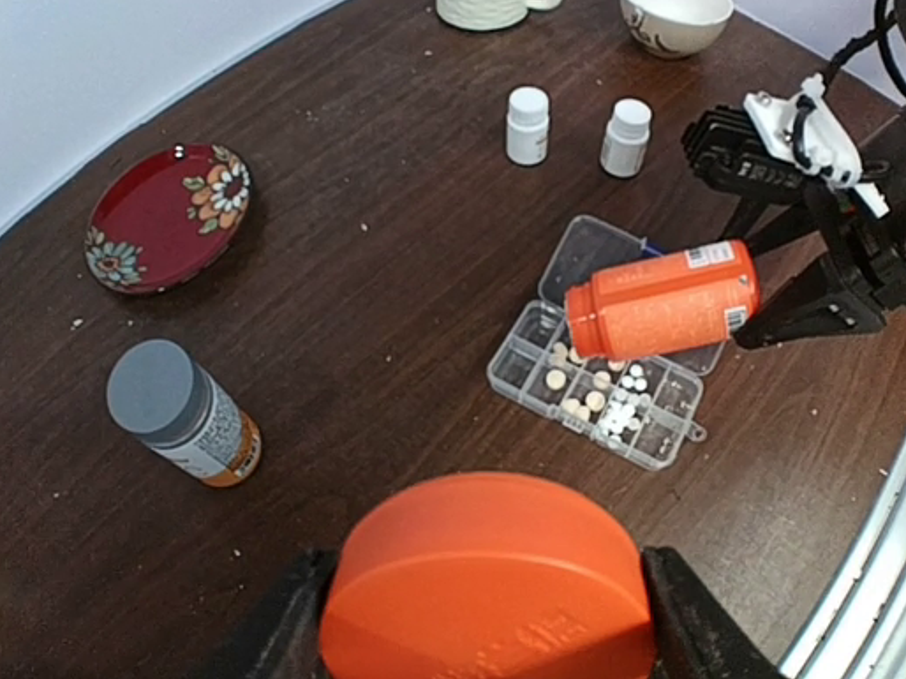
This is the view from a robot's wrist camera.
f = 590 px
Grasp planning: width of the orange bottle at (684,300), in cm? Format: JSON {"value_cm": 4.9}
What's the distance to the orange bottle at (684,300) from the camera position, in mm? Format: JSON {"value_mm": 291}
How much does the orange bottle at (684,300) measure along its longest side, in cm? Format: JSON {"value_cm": 10.2}
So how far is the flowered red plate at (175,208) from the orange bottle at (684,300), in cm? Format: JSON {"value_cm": 40.5}
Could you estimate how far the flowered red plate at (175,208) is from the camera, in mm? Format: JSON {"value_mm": 457}
